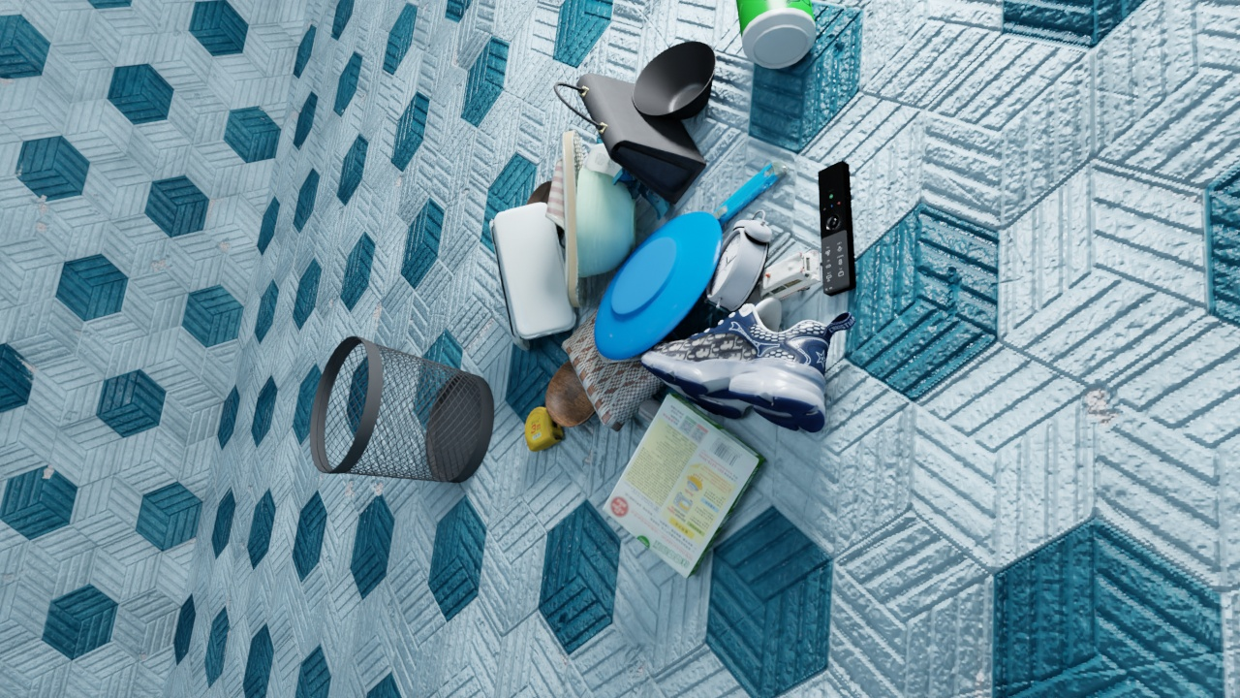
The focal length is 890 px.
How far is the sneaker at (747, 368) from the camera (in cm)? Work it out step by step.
Opposite edges: (640, 358), (825, 392)
Actual span across the view ≈ 21.0 cm
Span in pixels = sqrt((825 - 640)^2 + (392 - 358)^2) = 188 px
Depth = focal length * actual span / span in pixels = 890 * 21.0 / 188 = 99.4 cm
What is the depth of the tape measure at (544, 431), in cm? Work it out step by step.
Opposite edges: (540, 406), (540, 451)
Actual span across the view ≈ 6.6 cm
Span in pixels = 451 - 406 = 45 px
Depth = focal length * actual span / span in pixels = 890 * 6.6 / 45 = 130.5 cm
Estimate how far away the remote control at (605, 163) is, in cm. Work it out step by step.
Opposite edges: (594, 144), (627, 182)
Actual span across the view ≈ 7.4 cm
Span in pixels = sqrt((627 - 594)^2 + (182 - 144)^2) = 50 px
Depth = focal length * actual span / span in pixels = 890 * 7.4 / 50 = 131.7 cm
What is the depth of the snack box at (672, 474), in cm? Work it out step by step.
Opposite edges: (716, 425), (642, 543)
Actual span across the view ≈ 16.0 cm
Span in pixels = sqrt((716 - 642)^2 + (543 - 425)^2) = 139 px
Depth = focal length * actual span / span in pixels = 890 * 16.0 / 139 = 102.4 cm
